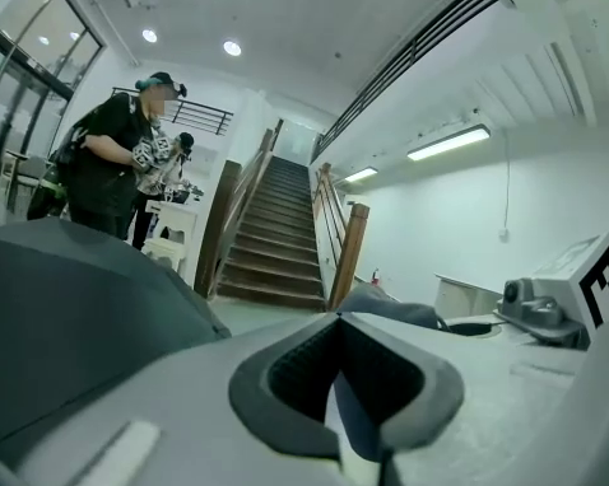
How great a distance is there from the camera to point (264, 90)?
200.05 inches

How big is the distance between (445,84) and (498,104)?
2.284 feet

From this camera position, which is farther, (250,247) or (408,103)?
(250,247)

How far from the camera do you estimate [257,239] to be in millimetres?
2629

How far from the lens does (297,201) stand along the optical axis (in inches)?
149.71

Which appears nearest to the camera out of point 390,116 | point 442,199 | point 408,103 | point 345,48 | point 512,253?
point 512,253

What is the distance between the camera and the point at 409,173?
300.5 cm

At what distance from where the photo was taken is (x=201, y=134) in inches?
196.51

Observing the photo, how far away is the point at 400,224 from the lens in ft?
10.156

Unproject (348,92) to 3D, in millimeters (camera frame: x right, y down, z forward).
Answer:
(1281, -4865, 4965)

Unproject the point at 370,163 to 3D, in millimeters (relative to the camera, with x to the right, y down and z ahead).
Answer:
(1365, -1682, 3673)

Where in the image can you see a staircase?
(261,247)

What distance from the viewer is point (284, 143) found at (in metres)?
6.229

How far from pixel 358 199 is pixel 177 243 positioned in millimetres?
4164

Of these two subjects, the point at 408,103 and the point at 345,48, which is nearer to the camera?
the point at 408,103

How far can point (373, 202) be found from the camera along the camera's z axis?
4038mm

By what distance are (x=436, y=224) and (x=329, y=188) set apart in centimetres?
189.7

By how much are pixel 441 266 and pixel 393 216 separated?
144.3 cm
